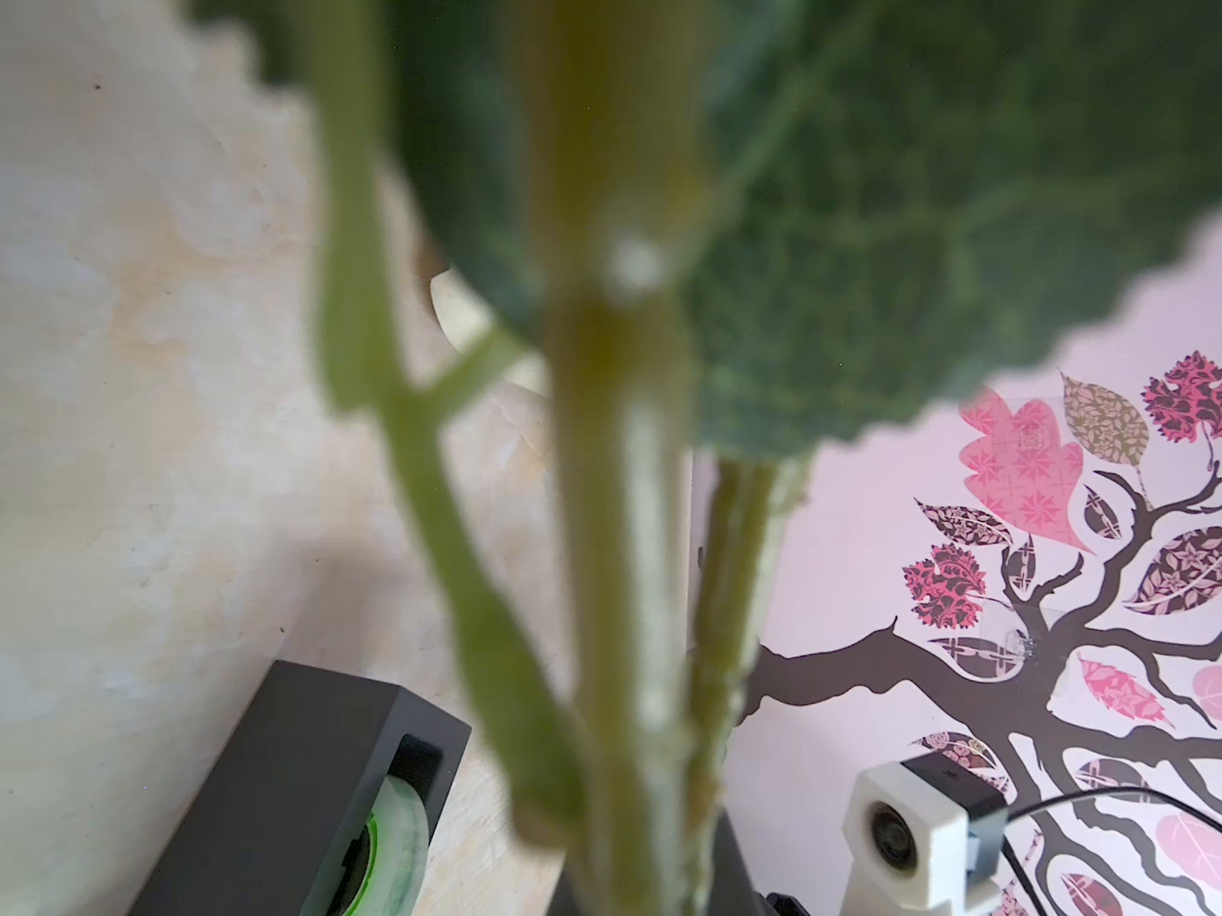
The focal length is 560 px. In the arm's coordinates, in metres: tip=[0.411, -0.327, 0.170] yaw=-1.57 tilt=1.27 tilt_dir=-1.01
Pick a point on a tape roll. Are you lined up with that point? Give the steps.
Tape roll: pixel (369, 914)
Where the gripper would land if lowered vertically: (106, 688)
Error right in the picture ~ 0.030 m
Error up in the picture ~ -0.058 m
Picture right, in the arm's axes = (cos(yaw), sin(yaw)) = (cos(-1.57), sin(-1.57)) = (0.001, -1.000)
Picture up, in the arm's axes = (-sin(yaw), cos(yaw)) = (1.000, 0.001)
Move = error right * picture right + error up * picture up = 0.030 * (0.001, -1.000) + (-0.058) * (1.000, 0.001) = (-0.058, -0.030) m
Goal = tip + move = (0.411, -0.327) + (-0.058, -0.030) = (0.353, -0.357) m
Length of the move = sqrt((-0.058)**2 + (-0.030)**2) = 0.065 m
Lined up (within 0.02 m)? 0.065 >= 0.02, so no
